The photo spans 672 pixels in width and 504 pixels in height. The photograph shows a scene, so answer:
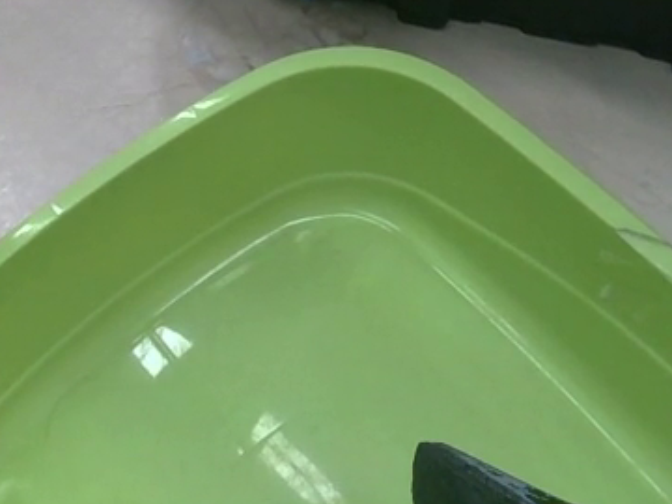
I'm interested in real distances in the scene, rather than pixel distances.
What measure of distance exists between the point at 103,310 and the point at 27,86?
131mm

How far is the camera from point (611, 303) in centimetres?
29.6

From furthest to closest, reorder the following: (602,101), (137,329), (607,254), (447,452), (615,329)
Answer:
1. (602,101)
2. (137,329)
3. (615,329)
4. (607,254)
5. (447,452)

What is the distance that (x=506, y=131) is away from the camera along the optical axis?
0.923 ft

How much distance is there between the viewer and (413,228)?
0.35 meters

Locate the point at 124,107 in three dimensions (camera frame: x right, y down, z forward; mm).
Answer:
(-101, -69, 374)

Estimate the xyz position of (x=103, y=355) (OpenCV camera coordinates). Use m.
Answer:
(-0.098, 0.044, 0.331)

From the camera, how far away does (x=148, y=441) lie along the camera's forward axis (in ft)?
1.05

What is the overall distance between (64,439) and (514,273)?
0.19 metres

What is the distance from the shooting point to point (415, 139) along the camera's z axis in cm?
31.2

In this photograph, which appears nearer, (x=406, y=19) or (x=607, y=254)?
(x=607, y=254)

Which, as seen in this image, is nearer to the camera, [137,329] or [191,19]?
[137,329]

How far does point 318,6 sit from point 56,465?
9.52 inches

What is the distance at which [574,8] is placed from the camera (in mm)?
352

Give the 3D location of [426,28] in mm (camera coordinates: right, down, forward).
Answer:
(39, -103, 387)

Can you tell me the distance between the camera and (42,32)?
1.273ft

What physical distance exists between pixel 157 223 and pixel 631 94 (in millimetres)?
213

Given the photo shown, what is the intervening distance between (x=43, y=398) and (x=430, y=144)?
18.5 cm

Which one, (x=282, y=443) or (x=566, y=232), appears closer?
(x=566, y=232)

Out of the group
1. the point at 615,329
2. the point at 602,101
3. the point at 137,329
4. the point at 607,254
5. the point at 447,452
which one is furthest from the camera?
the point at 602,101

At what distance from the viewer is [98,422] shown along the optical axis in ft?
1.06

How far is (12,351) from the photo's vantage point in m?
0.30

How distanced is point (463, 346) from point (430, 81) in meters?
0.11
